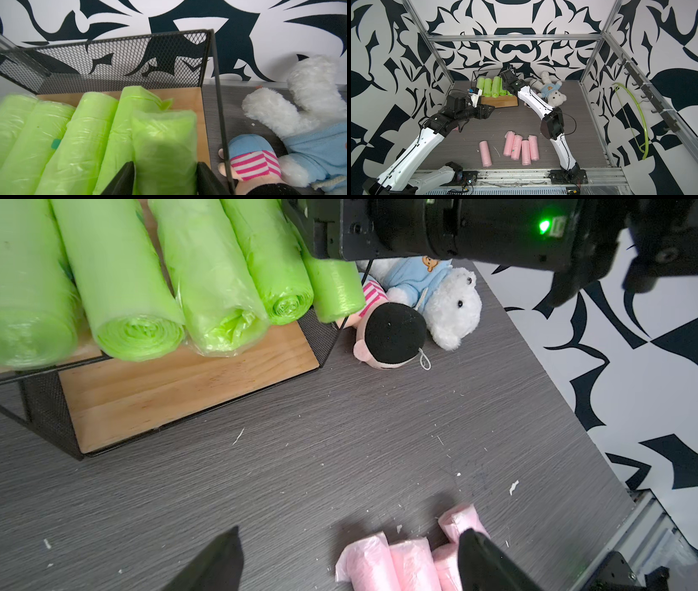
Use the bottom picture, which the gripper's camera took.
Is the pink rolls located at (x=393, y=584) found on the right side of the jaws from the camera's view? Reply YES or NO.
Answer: YES
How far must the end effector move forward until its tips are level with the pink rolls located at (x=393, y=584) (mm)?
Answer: 124
